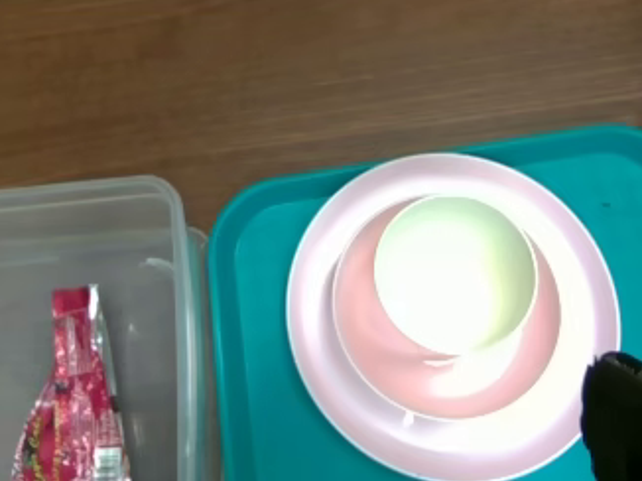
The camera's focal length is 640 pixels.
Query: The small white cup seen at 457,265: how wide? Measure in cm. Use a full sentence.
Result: To grasp the small white cup seen at 457,265, the gripper must open about 7.4 centimetres.
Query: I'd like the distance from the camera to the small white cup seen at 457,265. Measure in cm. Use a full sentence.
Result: The z-distance from the camera to the small white cup seen at 457,265 is 30.3 centimetres.
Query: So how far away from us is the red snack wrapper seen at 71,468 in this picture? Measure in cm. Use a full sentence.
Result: Measured from the camera, the red snack wrapper seen at 71,468 is 35.8 centimetres away.
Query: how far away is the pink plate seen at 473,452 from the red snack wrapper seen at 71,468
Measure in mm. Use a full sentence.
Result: The 3D distance between the red snack wrapper seen at 71,468 and the pink plate seen at 473,452 comes to 222 millimetres.
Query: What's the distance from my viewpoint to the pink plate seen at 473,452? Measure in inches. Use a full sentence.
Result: Seen from the camera, the pink plate seen at 473,452 lies at a depth of 13.5 inches.
